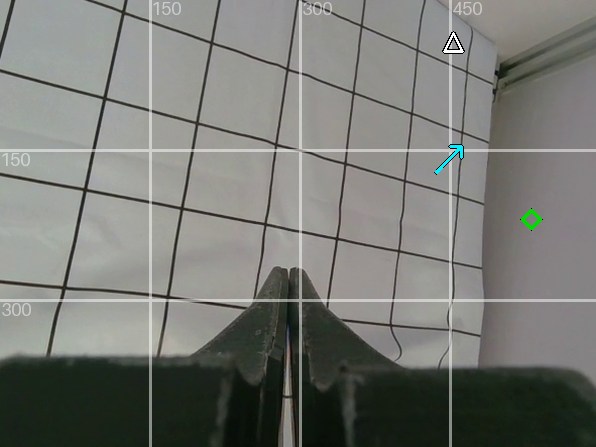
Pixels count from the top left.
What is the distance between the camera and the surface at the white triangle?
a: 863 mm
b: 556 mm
b
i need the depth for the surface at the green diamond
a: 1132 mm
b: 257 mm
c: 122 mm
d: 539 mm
d
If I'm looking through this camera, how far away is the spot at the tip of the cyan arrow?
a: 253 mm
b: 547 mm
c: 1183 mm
b
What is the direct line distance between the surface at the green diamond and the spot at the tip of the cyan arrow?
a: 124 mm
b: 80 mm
a
